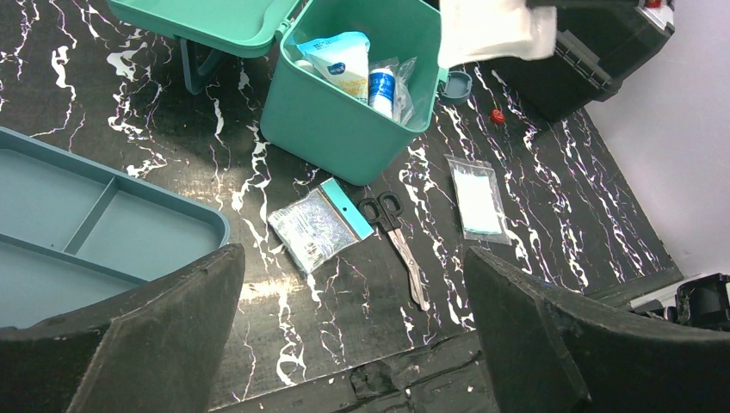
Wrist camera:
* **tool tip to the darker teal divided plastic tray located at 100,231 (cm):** 27.4
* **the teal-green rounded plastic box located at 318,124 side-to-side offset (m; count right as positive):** -0.038
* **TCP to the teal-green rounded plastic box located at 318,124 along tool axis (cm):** 21.9
